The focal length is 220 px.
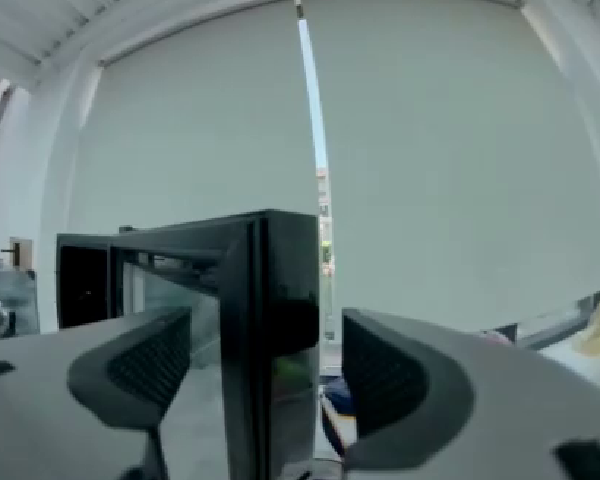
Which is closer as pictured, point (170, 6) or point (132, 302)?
point (132, 302)

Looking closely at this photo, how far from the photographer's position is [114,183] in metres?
1.017

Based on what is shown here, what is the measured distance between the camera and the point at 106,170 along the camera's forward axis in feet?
3.375

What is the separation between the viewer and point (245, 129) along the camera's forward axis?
0.920 meters

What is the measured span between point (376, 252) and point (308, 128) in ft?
1.947

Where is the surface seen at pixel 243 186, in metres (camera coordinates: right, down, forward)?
(-0.245, -0.231, 0.921)

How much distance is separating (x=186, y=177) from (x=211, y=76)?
0.609 m

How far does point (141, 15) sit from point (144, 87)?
0.631 metres

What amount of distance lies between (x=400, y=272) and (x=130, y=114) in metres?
1.733

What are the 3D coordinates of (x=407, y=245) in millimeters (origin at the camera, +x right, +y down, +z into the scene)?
(418, 29, 846)

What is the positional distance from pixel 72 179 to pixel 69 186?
0.209 ft

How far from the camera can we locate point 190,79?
0.959 m

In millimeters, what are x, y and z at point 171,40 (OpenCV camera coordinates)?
(-867, -1384, 983)

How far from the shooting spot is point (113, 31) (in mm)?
844

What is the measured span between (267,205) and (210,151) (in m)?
0.405

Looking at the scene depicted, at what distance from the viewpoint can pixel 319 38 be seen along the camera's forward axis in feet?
2.863

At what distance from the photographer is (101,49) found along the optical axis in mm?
927

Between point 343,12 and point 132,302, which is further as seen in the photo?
point 343,12

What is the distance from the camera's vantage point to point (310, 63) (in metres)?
0.882

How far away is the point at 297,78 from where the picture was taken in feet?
2.923

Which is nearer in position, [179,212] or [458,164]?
[458,164]
